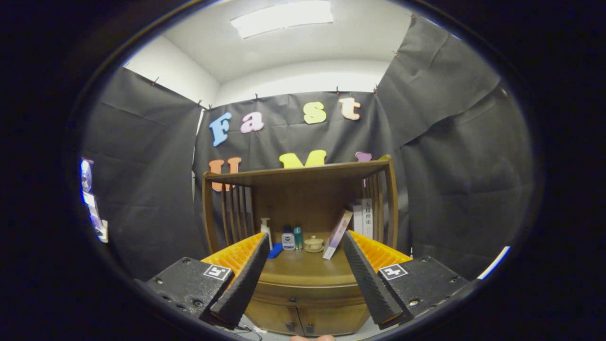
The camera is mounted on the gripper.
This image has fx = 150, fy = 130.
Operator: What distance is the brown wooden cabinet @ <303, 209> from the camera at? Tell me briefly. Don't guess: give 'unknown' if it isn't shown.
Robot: 693 mm or so.
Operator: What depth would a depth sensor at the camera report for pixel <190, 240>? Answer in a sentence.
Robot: The camera is 833 mm from pixel <190, 240>.
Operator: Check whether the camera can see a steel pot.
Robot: nope
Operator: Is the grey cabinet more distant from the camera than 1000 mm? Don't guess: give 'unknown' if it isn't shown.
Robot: unknown
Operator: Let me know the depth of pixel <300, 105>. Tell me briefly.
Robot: Depth: 1285 mm.
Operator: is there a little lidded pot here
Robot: yep
